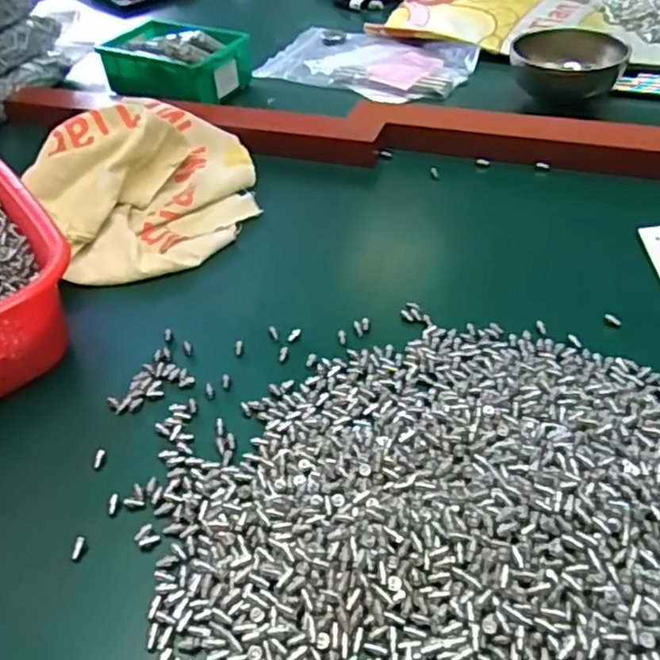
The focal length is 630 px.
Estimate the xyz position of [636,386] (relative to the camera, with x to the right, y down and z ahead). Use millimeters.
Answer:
(172, 32, 353)

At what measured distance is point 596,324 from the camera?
15.56 inches

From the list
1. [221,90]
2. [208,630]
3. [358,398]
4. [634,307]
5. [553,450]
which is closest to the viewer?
[208,630]

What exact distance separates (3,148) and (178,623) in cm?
59.0

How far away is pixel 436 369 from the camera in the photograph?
1.224 ft

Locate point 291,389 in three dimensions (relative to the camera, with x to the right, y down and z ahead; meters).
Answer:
(-0.022, 0.035, 0.368)

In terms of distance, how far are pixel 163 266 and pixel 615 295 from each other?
12.35 inches

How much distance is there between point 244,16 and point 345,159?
0.578 m

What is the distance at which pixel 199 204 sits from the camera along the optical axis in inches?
20.23

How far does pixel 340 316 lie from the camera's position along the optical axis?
41.4cm

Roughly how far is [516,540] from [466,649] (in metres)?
0.051

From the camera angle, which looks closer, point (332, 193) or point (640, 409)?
point (640, 409)

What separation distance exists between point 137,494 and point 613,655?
0.745ft

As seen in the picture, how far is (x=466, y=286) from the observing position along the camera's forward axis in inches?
16.94

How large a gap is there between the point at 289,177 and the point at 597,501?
1.205ft

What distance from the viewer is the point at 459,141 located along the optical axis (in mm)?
556

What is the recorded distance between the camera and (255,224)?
497mm

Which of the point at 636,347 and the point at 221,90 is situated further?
the point at 221,90

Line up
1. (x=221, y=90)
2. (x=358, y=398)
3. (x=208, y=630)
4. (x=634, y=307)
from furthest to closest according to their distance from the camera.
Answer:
(x=221, y=90)
(x=634, y=307)
(x=358, y=398)
(x=208, y=630)

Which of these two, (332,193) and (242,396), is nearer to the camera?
(242,396)

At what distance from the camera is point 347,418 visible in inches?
13.78

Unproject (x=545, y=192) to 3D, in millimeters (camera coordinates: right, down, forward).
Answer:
(178, -114, 521)

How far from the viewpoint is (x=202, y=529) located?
0.997 ft
